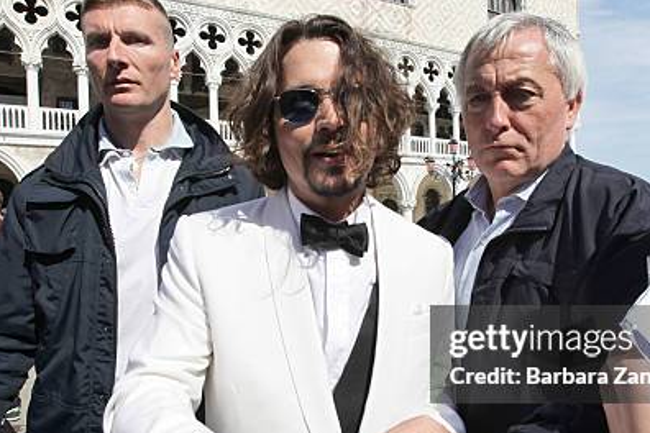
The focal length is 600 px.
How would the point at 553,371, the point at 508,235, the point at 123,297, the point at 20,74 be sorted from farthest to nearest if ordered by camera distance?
the point at 20,74
the point at 123,297
the point at 508,235
the point at 553,371

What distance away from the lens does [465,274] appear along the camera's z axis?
4.37 feet

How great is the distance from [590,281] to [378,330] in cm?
40

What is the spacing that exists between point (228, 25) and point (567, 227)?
16201 millimetres

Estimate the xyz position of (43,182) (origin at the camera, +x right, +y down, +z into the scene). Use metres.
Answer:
(-0.72, -0.08, 1.54)

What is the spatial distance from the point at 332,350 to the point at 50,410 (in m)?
0.83

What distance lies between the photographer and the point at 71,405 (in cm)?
147

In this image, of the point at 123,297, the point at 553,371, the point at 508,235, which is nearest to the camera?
the point at 553,371

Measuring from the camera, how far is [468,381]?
111 cm

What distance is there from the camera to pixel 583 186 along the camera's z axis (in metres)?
1.23

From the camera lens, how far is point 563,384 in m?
1.02

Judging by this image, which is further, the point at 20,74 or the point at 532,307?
the point at 20,74

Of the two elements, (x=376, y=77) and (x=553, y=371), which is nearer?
(x=553, y=371)

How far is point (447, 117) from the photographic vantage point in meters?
22.8

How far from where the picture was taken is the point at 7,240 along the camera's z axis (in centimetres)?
152

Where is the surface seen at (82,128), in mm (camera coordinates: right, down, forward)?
(-671, -242, 1681)

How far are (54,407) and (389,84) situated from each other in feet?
3.70

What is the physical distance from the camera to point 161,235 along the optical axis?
1511 millimetres

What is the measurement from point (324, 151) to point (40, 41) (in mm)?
14748

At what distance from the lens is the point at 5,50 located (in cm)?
1604

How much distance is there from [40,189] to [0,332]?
37cm

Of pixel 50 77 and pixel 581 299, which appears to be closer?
pixel 581 299

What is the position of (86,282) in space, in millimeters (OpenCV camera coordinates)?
(-591, 166, 1485)
